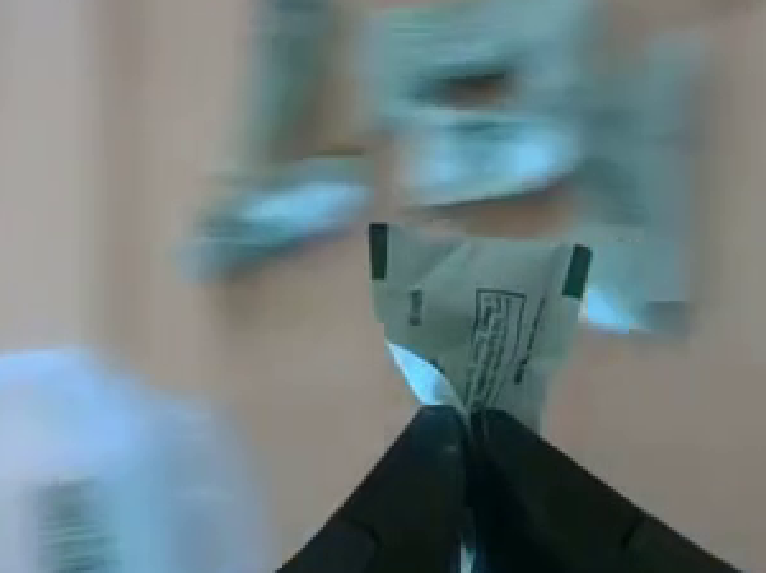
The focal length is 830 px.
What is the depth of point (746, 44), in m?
0.16
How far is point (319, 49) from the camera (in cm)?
20.8
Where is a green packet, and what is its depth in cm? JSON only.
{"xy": [477, 296], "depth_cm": 10.9}
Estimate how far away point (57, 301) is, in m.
0.24
